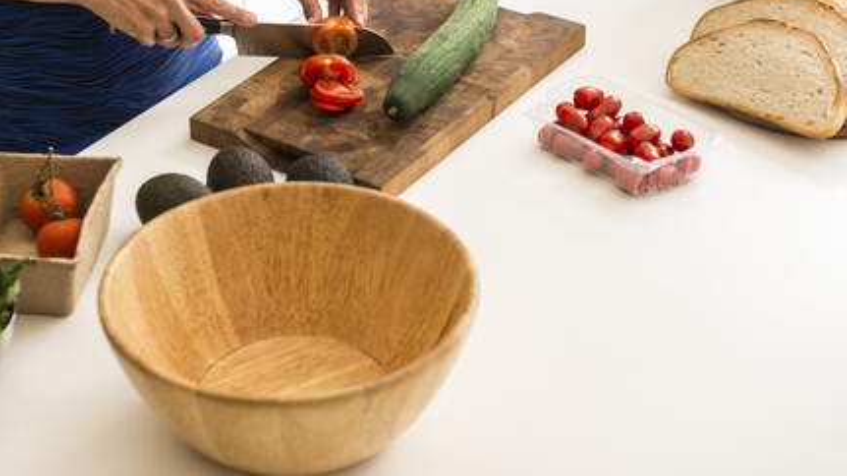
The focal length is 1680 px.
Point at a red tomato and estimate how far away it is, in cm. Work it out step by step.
Location: (327, 69)
Edges: (301, 69), (354, 67)
Size in pixels = √((354 - 301)² + (69 - 67)²) = 53 px
Real size ≈ 5.8 cm
Depth = focal length · real size / size in pixels = 1680 · 5.8 / 53 = 183.8 cm
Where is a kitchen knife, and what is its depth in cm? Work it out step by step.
Location: (287, 38)
Edges: (205, 32), (394, 50)
Size in pixels = √((394 - 205)² + (50 - 32)²) = 190 px
Real size ≈ 21.5 cm
Depth = focal length · real size / size in pixels = 1680 · 21.5 / 190 = 190.1 cm
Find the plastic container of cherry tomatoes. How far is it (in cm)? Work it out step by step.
Location: (608, 146)
Edges: (533, 109), (702, 164)
Size in pixels = √((702 - 533)² + (164 - 109)²) = 178 px
Real size ≈ 18.5 cm
Depth = focal length · real size / size in pixels = 1680 · 18.5 / 178 = 174.6 cm
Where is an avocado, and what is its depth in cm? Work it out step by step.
Location: (166, 193)
Edges: (136, 205), (201, 181)
Size in pixels = √((201 - 136)² + (205 - 181)²) = 69 px
Real size ≈ 6.5 cm
Depth = focal length · real size / size in pixels = 1680 · 6.5 / 69 = 158.3 cm
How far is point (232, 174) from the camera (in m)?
1.633
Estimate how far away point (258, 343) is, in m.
1.520
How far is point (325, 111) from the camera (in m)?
1.832
